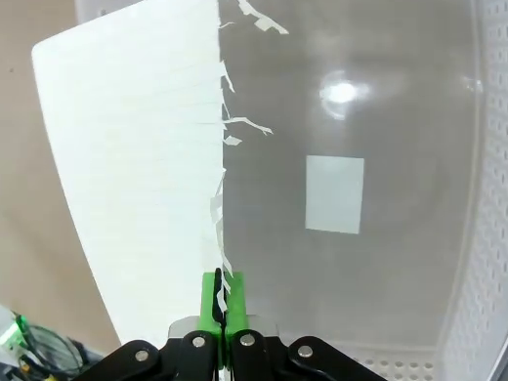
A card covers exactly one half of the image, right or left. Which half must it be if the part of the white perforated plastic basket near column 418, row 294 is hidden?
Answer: right
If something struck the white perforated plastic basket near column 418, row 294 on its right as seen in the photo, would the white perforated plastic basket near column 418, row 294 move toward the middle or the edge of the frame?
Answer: the middle
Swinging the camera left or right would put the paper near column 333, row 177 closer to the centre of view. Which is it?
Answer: right
